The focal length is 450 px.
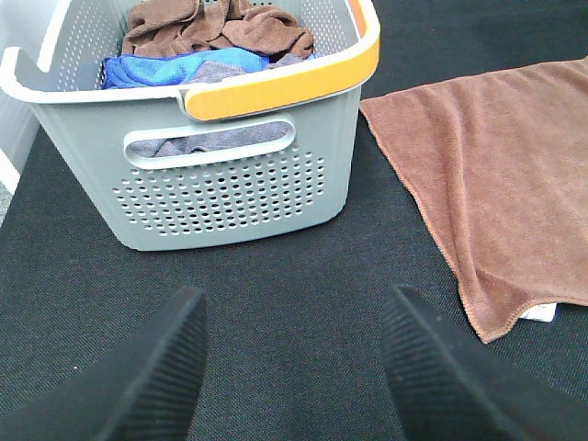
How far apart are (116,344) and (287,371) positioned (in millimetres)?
143

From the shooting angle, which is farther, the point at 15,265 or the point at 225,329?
the point at 15,265

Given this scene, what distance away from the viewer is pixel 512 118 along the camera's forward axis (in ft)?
1.75

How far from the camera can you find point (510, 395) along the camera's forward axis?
71 millimetres

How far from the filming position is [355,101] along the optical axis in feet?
1.13

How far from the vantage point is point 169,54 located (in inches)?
21.77

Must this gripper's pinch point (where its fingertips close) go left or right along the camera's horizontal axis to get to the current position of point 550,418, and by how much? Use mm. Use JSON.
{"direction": "right", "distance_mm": 36}

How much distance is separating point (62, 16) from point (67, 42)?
25 millimetres

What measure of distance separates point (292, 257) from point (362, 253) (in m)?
0.07

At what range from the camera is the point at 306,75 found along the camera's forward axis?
293mm

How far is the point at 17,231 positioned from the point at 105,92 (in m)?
0.26

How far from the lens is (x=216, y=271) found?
0.42 meters

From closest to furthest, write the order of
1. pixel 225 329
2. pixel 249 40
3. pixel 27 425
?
pixel 27 425
pixel 225 329
pixel 249 40

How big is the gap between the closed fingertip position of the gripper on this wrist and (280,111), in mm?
214

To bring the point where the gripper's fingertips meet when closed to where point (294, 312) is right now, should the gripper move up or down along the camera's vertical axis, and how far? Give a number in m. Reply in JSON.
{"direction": "down", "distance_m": 0.065}

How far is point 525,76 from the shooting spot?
584mm

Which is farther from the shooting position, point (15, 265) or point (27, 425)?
point (15, 265)

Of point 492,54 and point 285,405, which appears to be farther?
point 492,54

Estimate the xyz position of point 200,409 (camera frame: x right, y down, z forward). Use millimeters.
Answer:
(-68, 156, 341)

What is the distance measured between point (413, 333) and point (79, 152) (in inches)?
11.67

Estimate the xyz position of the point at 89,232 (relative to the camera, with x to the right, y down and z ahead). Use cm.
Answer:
(-20.2, 3.3, 45.4)

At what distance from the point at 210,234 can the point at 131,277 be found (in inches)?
3.27

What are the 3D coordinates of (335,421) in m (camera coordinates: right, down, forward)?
(0.032, 0.161, 0.332)

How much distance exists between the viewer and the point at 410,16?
696 mm

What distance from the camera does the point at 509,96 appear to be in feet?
1.84

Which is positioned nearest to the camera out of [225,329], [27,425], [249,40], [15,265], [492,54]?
[27,425]

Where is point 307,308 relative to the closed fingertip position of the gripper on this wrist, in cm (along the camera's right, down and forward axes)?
(1.3, 6.2, 27.0)
